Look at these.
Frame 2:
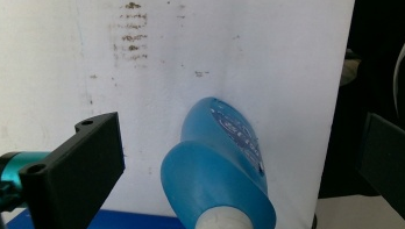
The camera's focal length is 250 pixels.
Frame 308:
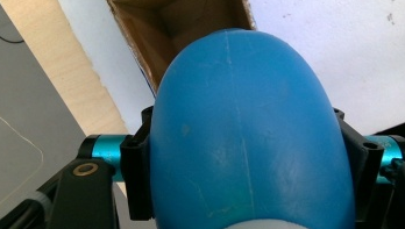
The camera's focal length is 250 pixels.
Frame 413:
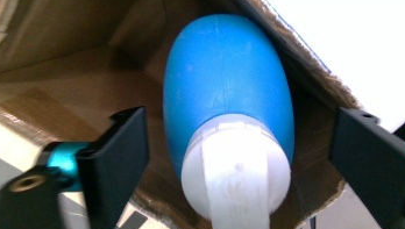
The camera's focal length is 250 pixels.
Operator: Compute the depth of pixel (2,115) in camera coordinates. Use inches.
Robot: 4.0
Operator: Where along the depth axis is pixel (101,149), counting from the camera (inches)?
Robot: 2.7
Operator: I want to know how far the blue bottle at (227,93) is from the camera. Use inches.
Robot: 3.6
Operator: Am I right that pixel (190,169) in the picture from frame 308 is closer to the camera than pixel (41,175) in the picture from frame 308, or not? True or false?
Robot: True
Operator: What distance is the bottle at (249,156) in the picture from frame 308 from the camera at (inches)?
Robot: 2.6
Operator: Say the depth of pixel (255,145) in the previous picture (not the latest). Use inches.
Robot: 2.6
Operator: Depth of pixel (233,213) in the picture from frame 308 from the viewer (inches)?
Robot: 2.4
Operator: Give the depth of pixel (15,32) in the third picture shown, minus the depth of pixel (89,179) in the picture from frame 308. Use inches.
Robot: 1.3
